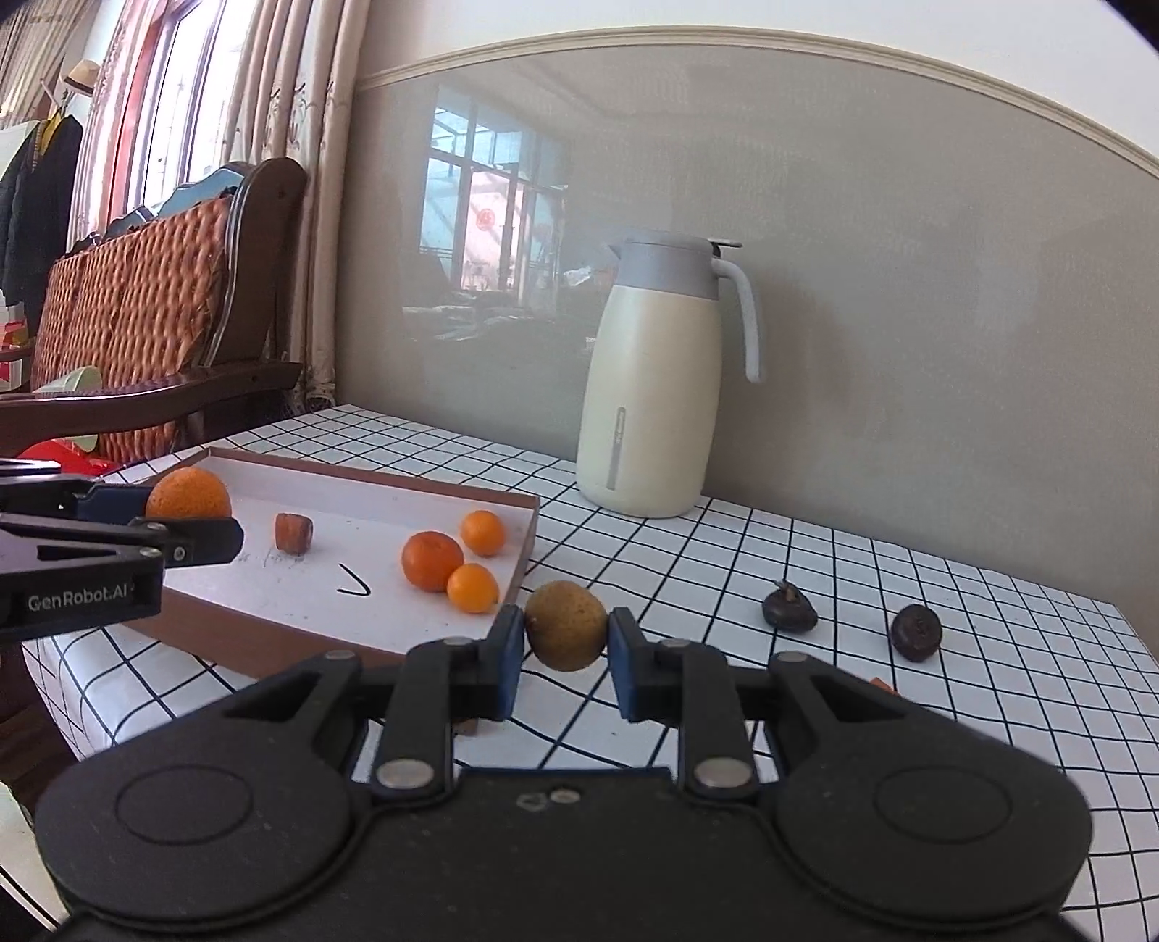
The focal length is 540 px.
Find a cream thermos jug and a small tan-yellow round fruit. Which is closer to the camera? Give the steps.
Cream thermos jug: pixel (653, 377), depth ≈ 47.9 cm
Small tan-yellow round fruit: pixel (565, 619), depth ≈ 13.7 cm
Comparison: 13.7 < 47.9
Answer: small tan-yellow round fruit
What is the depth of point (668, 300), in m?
0.460
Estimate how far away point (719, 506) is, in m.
0.576
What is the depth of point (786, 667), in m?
0.085
